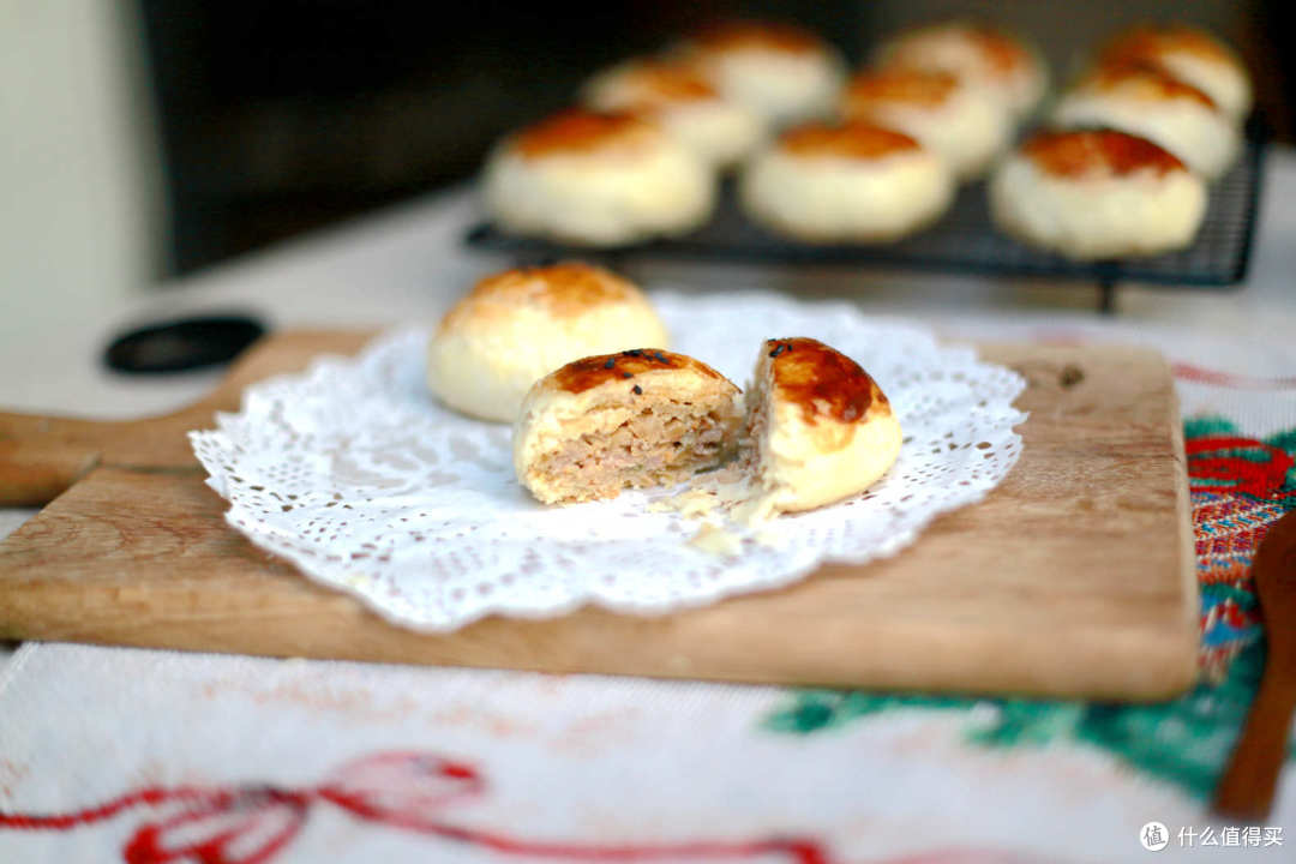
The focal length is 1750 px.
Depth to the white lace paper doily, please.
Answer:
The white lace paper doily is at a depth of 17.2 in.
Sanity check: how long is the white lace paper doily really?
Answer:
Measured along its longest side, the white lace paper doily is about 8.6 in.
What is the distance between the camera and the baked pastry bun at (532, 331)?
Answer:
The camera is separated from the baked pastry bun at (532, 331) by 21.1 in.
how big is the baked pastry bun at (532, 331) lengthwise
Answer:
A ruler laid along the baked pastry bun at (532, 331) would read about 2.8 in.
If you measured the halved pastry at (622, 424) with a tape, what would you get along its longest side?
Answer:
The longest visible dimension of the halved pastry at (622, 424) is 2.5 in.
